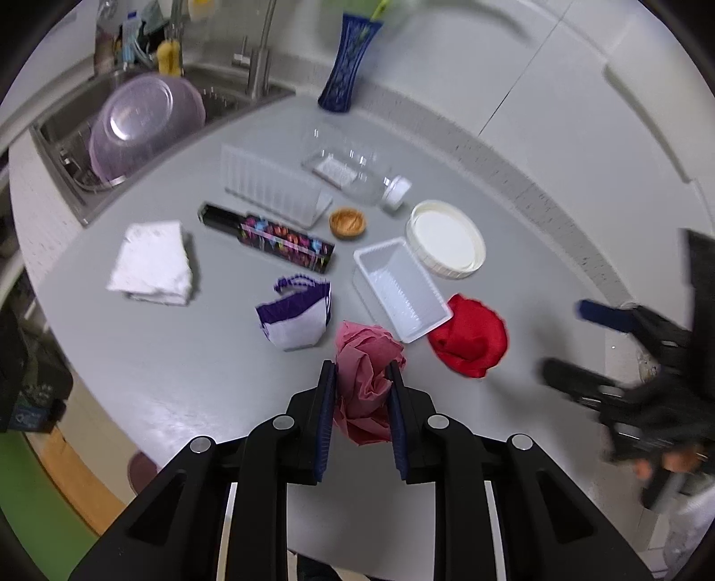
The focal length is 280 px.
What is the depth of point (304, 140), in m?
0.311
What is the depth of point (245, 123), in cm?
29.8
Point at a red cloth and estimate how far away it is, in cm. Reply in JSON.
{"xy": [469, 341], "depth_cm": 20.2}
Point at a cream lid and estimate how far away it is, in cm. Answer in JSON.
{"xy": [447, 239], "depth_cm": 28.7}
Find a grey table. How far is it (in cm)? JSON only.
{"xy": [179, 371], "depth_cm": 16.3}
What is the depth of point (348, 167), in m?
0.308
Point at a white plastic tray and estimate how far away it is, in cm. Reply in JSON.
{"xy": [400, 293], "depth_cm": 25.0}
